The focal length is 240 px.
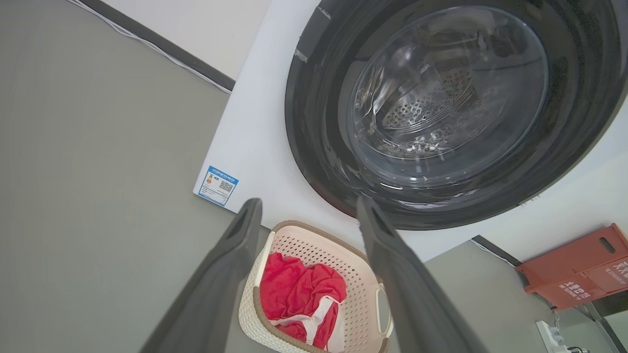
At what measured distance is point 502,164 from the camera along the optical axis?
0.414 meters

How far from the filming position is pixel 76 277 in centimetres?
38.8

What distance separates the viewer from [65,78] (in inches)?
23.67

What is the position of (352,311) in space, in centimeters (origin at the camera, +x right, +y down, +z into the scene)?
(9.5, 33.4, 55.3)

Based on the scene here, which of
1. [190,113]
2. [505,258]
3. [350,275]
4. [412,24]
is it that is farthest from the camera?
[505,258]

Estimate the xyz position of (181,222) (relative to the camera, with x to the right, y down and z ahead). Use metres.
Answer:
(-0.295, 0.123, 0.539)

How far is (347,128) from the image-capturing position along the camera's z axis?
0.419 metres

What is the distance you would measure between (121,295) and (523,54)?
73.5cm

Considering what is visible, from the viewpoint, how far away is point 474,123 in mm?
413

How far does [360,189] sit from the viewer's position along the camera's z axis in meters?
0.475

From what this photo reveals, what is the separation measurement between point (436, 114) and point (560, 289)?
1.237 metres

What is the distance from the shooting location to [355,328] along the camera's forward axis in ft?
1.718

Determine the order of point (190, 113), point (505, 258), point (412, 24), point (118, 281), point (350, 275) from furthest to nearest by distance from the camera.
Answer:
point (505, 258) → point (190, 113) → point (350, 275) → point (118, 281) → point (412, 24)

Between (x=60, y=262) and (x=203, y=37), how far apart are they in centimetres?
80.8

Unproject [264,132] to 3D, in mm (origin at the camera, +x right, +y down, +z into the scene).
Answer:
(-86, -66, 437)

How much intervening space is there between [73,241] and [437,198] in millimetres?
688

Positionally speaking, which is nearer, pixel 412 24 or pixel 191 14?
pixel 412 24

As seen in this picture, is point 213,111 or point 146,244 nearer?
point 146,244

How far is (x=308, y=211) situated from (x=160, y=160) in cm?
40.0

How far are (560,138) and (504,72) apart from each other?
14.3 centimetres

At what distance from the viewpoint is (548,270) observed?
3.366 ft

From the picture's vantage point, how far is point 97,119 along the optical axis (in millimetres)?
582
